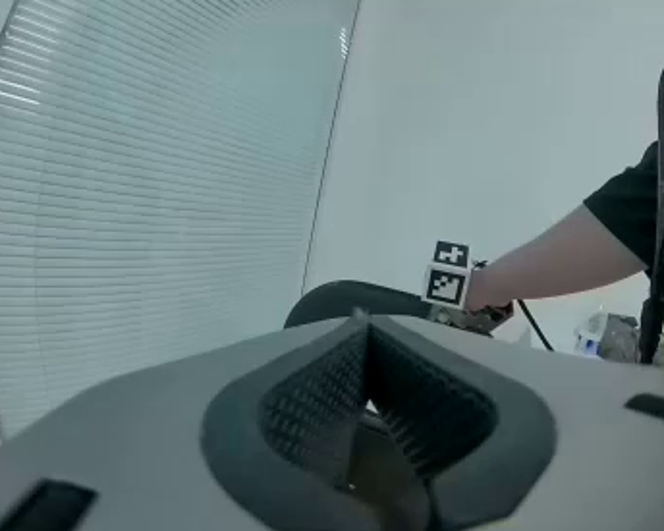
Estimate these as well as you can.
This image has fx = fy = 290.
The Euclidean distance from the surface at <338, 209> to the surface at <497, 82> measures 35 inches.
The Euclidean distance from the surface at <510, 20> to the surface at <122, 224> measures 62 inches.
The Euclidean distance from the surface at <497, 174> to the surface at <334, 277> measures 32 inches.
The surface at <122, 224> appears at a camera distance of 27 inches.
The surface at <338, 209> has a depth from the camera of 51 inches.
Of the surface at <497, 174> and the surface at <334, 277>, the lower depth value goes to the surface at <497, 174>.
